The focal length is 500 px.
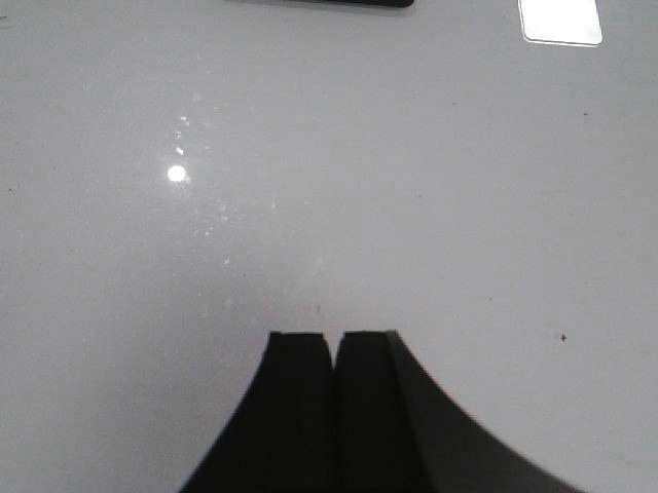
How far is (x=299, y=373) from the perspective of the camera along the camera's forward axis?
0.321 feet

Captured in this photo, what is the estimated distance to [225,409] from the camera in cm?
28.6

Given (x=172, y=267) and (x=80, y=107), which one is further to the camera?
(x=80, y=107)

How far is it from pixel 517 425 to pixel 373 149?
0.649ft

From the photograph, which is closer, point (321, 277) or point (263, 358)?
point (263, 358)

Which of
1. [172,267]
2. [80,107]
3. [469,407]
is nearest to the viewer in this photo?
[469,407]

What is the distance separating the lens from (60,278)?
311 mm

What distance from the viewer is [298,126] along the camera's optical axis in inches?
14.36

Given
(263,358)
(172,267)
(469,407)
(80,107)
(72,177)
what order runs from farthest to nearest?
(80,107)
(72,177)
(172,267)
(469,407)
(263,358)

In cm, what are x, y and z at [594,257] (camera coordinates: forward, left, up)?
(33.4, -17.6, -1.5)

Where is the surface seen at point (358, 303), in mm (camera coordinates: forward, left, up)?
(314, -20, -43)

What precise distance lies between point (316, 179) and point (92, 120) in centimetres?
16.3

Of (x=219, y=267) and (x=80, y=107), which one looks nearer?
(x=219, y=267)

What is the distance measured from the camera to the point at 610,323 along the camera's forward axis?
1.040 feet

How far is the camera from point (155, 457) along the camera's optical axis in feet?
0.900

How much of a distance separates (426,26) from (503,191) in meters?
0.156

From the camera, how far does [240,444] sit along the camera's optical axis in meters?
0.078

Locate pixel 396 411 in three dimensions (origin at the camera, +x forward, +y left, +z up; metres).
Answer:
(0.088, -0.012, -0.031)

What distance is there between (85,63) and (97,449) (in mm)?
269

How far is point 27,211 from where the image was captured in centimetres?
32.8

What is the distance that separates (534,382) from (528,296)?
5.3cm

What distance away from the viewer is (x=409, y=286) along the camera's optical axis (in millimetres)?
320

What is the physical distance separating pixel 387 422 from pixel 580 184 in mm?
325
